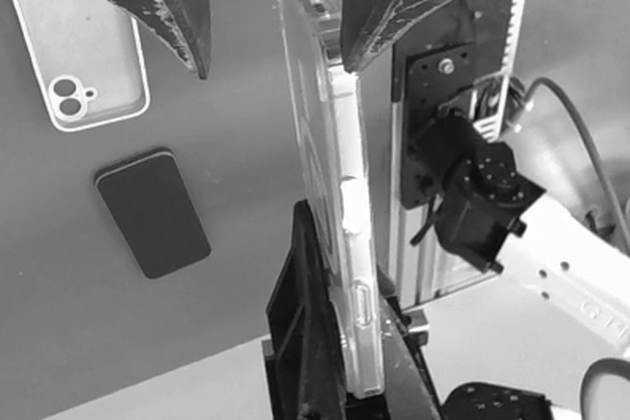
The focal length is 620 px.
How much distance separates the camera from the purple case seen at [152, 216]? 22.1 inches
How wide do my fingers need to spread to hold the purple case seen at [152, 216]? 2.7 inches
